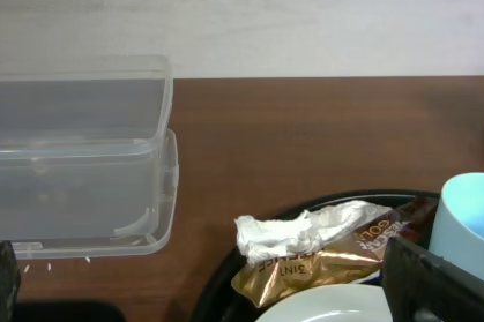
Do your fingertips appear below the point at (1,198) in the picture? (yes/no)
yes
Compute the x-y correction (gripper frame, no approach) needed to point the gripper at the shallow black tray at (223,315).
right: 1.4 cm, down: 15.3 cm
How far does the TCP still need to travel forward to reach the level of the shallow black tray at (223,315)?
9.9 cm
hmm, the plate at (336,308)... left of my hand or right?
right
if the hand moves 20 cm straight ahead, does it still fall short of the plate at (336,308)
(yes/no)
no
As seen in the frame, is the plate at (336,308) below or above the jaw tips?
below
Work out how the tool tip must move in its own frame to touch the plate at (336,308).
right: 9.0 cm, down: 14.8 cm, forward: 10.1 cm
